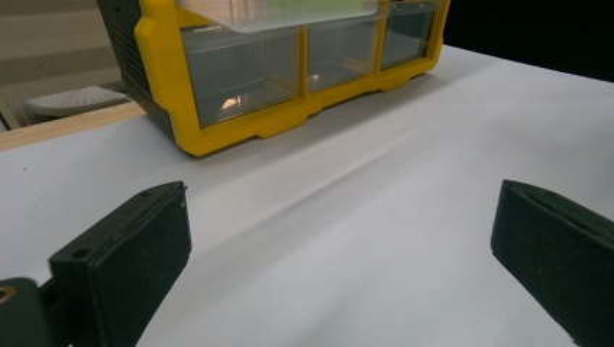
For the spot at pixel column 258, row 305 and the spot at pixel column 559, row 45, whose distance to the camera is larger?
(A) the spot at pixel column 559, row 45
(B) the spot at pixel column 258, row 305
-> (A) the spot at pixel column 559, row 45
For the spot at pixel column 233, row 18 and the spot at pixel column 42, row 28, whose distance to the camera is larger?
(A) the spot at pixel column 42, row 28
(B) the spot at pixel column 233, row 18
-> (A) the spot at pixel column 42, row 28
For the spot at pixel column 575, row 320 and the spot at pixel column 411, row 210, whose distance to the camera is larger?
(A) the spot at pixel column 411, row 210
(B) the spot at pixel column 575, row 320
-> (A) the spot at pixel column 411, row 210
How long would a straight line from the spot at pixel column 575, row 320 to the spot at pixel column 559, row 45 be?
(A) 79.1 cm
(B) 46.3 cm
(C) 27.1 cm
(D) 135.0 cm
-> (A) 79.1 cm
